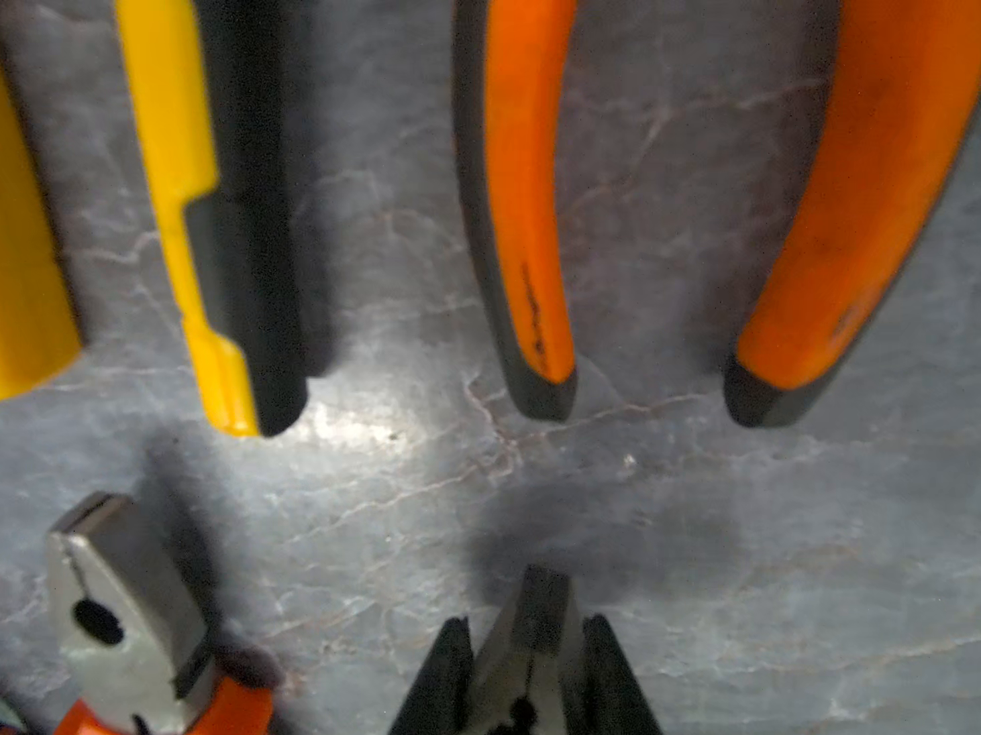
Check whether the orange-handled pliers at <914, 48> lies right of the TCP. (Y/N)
Y
